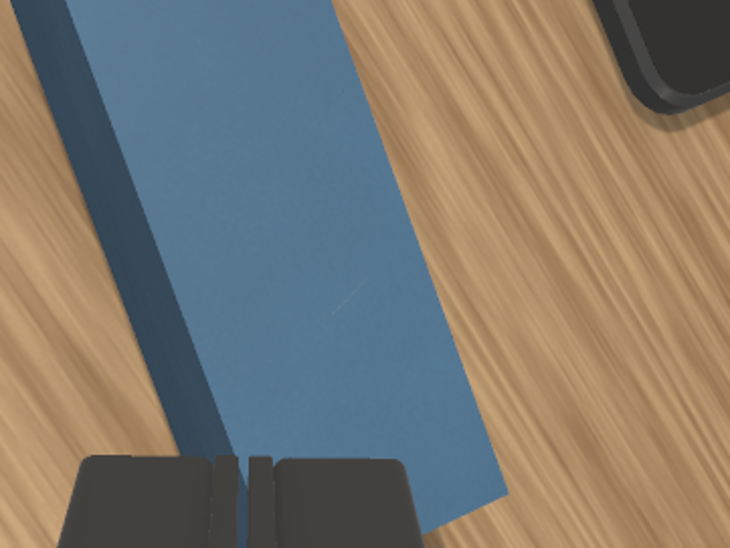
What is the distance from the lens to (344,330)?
16.7cm

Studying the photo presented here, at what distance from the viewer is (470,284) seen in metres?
0.210

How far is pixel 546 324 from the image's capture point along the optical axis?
0.709ft

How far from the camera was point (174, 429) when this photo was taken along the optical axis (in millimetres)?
179

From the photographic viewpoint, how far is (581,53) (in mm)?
230

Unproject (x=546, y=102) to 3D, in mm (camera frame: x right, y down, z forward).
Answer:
(35, -33, 225)

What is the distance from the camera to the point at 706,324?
23.3 cm

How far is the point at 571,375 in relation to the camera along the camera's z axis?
21.7cm

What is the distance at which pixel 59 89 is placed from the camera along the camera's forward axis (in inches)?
6.85
